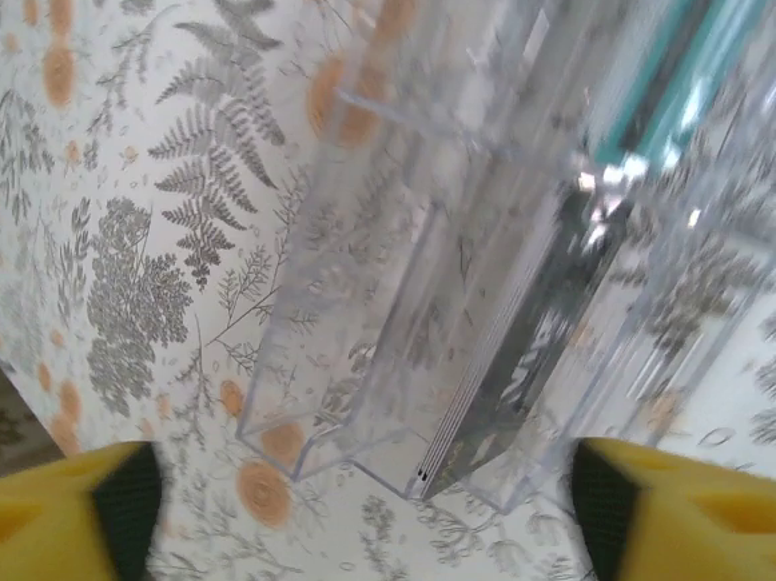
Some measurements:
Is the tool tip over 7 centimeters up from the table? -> yep
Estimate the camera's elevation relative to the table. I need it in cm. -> 19.7 centimeters
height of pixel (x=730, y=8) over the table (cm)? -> 4.8 centimeters
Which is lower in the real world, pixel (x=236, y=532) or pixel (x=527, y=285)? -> pixel (x=236, y=532)
